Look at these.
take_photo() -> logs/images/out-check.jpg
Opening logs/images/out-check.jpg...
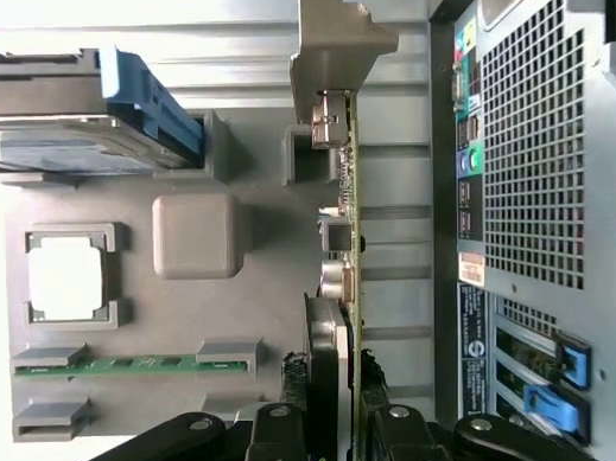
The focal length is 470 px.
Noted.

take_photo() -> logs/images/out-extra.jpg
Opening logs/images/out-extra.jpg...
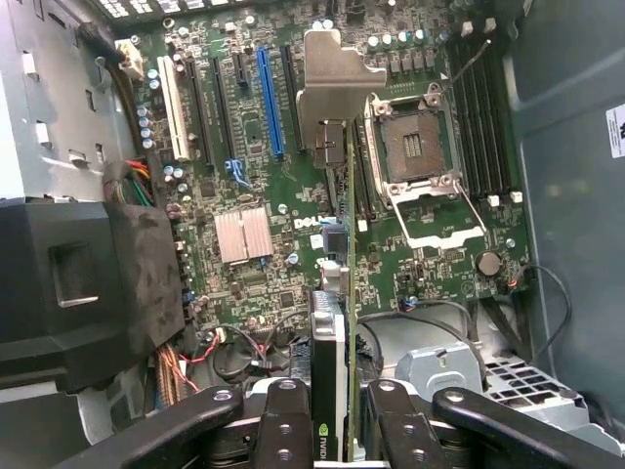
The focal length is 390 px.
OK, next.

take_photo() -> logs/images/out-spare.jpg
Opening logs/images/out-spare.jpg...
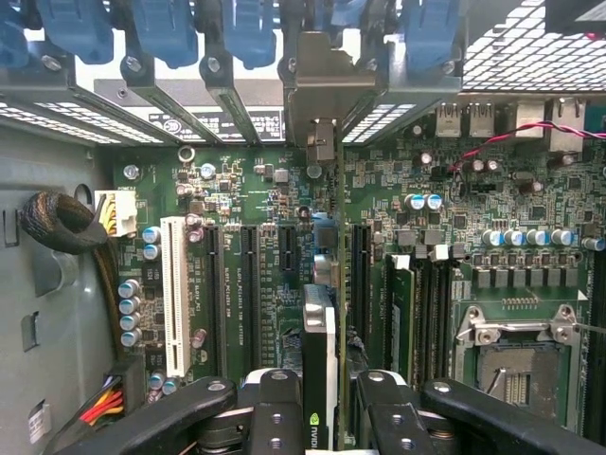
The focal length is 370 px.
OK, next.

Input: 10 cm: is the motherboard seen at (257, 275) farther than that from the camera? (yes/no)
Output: yes
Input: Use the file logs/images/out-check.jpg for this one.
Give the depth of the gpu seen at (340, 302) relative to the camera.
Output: around 14.9 cm
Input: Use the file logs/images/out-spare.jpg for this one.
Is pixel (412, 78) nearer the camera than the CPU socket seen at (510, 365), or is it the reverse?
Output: pixel (412, 78)
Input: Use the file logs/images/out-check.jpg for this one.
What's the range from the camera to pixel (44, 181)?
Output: around 26.0 cm
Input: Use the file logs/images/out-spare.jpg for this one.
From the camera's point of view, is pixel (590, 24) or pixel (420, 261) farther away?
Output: pixel (420, 261)
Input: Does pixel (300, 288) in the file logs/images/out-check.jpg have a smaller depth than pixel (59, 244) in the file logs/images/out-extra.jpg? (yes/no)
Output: no
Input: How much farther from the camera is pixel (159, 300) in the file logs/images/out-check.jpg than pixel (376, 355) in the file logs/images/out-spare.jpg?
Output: 8.2 cm
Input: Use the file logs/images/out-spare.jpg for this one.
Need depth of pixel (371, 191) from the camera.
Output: around 20.9 cm
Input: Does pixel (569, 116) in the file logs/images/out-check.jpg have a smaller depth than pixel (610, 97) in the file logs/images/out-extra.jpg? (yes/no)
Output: yes
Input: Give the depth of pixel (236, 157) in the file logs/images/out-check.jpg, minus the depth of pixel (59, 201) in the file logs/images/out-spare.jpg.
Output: 14.5 cm
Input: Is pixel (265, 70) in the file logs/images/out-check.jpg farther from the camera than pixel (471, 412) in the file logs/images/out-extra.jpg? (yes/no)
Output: yes
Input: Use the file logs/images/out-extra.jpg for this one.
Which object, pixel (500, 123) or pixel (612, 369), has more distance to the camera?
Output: pixel (500, 123)
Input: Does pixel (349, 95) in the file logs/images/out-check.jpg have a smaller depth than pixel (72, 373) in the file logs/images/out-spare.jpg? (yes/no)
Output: yes
